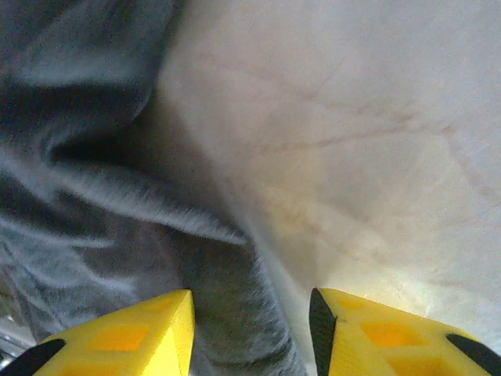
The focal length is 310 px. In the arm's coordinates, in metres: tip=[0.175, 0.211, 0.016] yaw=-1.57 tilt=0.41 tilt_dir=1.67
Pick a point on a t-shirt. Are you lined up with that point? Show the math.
T-shirt: at (78, 157)
Where the gripper would land: (251, 305)
Error right in the picture ~ -0.052 m
Error up in the picture ~ 0.042 m
Picture right, in the arm's axes = (cos(yaw), sin(yaw)) = (cos(-1.57), sin(-1.57)) = (0.001, -1.000)
Picture up, in the arm's axes = (-sin(yaw), cos(yaw)) = (1.000, 0.001)
Move = error right * picture right + error up * picture up = -0.052 * (0.001, -1.000) + 0.042 * (1.000, 0.001) = (0.042, 0.052) m
Target = tip + move = (0.175, 0.211) + (0.042, 0.052) = (0.217, 0.263) m
Length of the move = sqrt(0.042**2 + 0.052**2) = 0.067 m
Lined up (within 0.02 m)? 0.067 >= 0.02, so no
